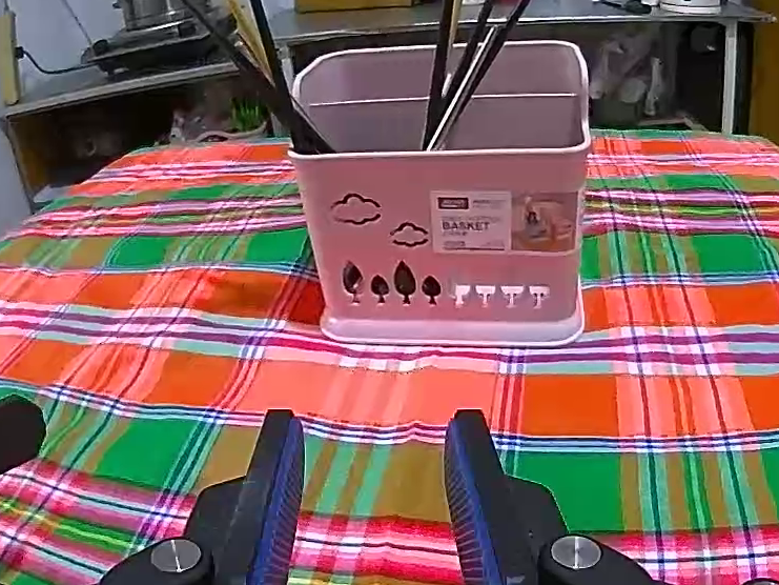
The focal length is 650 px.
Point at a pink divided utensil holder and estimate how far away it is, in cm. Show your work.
Position in the image: (457, 243)
Edge pixels: (301, 197), (582, 191)
Apparent size = √((582 - 301)² + (197 - 191)²) = 281 px
True size ≈ 13.8 cm
Distance = focal length · true size / apparent size = 650 · 13.8 / 281 = 31.9 cm
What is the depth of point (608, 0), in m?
1.402
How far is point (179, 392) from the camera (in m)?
0.329
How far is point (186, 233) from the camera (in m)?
0.492
